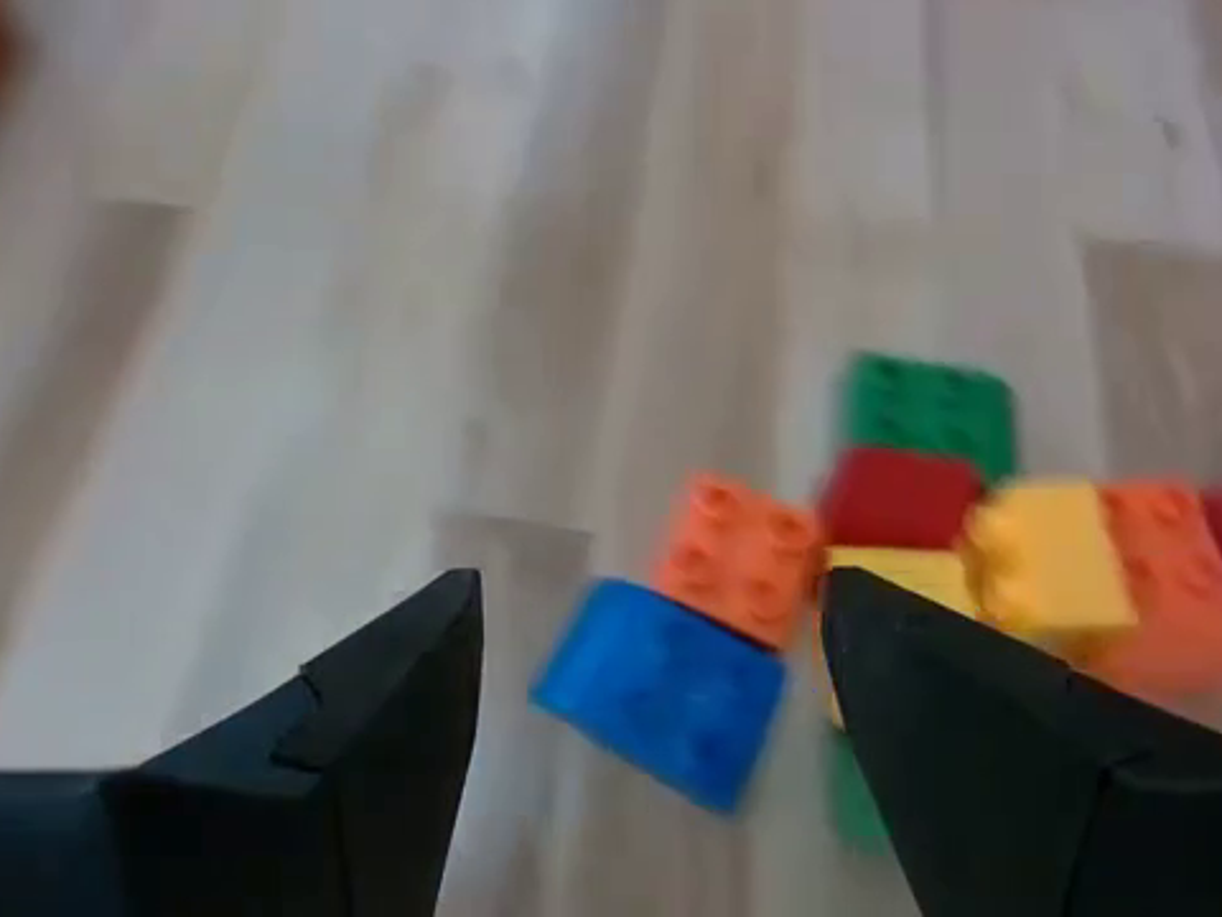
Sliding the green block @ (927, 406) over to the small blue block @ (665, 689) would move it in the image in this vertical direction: down.
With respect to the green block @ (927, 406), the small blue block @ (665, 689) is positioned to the left in the frame.
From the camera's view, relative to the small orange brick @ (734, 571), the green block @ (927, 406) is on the right.
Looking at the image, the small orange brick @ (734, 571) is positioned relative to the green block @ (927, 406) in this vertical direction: down.
